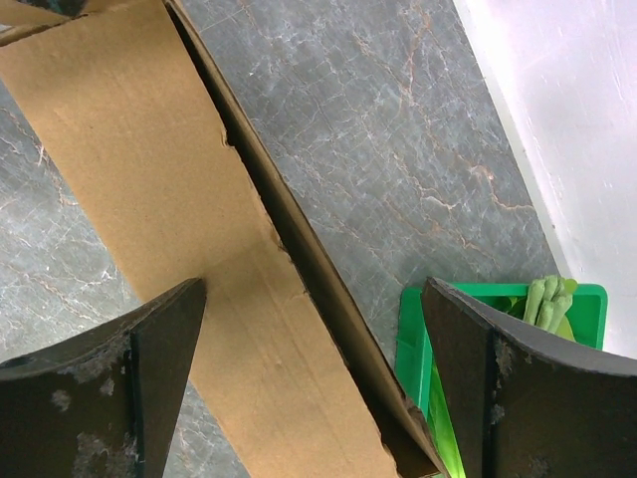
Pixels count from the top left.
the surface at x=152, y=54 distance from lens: 5.3 inches.
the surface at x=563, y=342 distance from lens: 3.4 inches.
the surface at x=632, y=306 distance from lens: 18.6 inches.
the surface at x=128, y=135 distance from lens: 5.4 inches.
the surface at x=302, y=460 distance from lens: 6.7 inches.
